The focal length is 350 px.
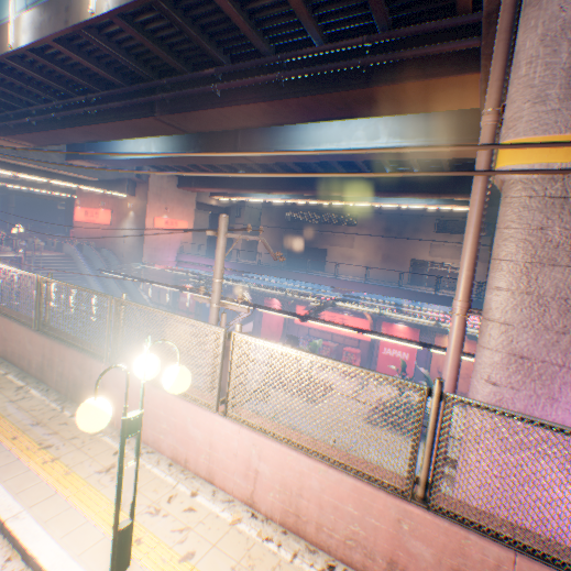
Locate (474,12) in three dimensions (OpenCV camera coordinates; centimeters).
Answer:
(434, -632, 815)

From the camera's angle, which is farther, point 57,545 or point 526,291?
point 526,291

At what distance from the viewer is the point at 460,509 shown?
12.4ft

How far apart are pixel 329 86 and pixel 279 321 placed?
22.9 meters

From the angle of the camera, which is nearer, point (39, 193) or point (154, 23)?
point (154, 23)

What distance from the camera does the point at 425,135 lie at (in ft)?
45.2

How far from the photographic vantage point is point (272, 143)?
17.0 meters

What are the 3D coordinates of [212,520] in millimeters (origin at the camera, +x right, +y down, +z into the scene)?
(-912, 2893, 4427)

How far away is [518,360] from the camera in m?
4.63

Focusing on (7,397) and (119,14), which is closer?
(7,397)

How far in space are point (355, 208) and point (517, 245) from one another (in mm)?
45528

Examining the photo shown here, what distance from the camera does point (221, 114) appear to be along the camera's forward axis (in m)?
12.4

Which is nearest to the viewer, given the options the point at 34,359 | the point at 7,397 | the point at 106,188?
the point at 7,397

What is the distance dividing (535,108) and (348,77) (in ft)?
21.3

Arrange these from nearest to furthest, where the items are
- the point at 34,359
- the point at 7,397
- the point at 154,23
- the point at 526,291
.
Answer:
the point at 526,291, the point at 7,397, the point at 34,359, the point at 154,23

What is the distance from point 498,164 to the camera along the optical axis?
470 cm

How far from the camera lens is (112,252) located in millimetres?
35000

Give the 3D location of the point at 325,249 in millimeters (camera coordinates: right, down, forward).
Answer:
(5761, -5568, 53032)

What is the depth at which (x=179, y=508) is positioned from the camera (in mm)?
4529

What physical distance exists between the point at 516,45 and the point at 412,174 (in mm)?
3124

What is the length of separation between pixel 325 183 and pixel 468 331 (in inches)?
662

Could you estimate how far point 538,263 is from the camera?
4474mm

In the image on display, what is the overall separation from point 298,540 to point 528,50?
655cm
